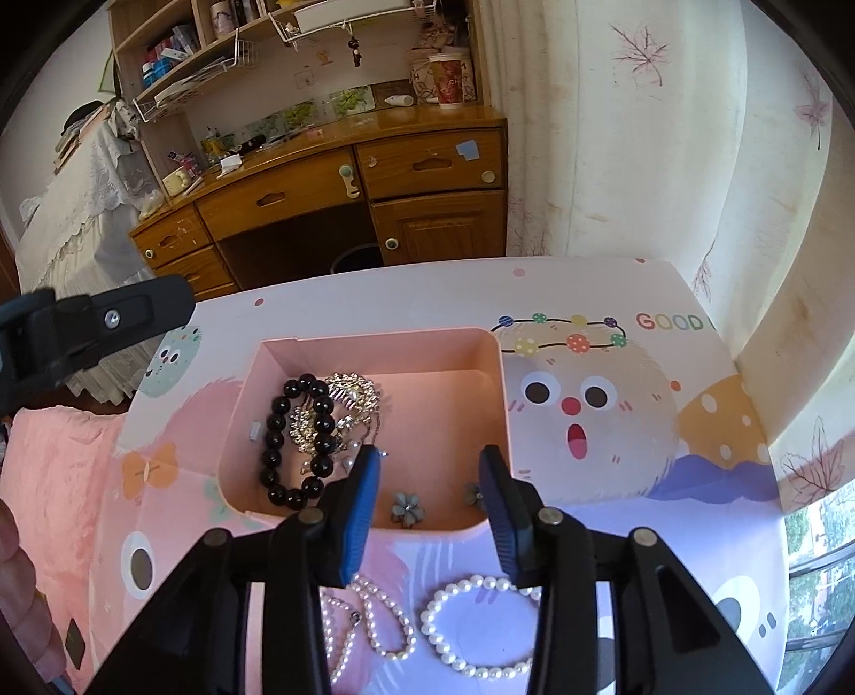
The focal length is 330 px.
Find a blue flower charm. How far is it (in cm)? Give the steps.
Pixel: (407, 512)
Opposite edges: (391, 509), (424, 513)
Span in the image = √((424 − 391)² + (513 − 509)²) = 33 px
Real span ≈ 2.0 cm
Depth = focal length × real span / span in the image = 330 × 2.0 / 33 = 20.0 cm
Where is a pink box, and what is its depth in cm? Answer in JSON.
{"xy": [441, 382], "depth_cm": 23.8}
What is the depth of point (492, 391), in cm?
22.6
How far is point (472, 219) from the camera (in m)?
0.750
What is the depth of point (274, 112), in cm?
84.5
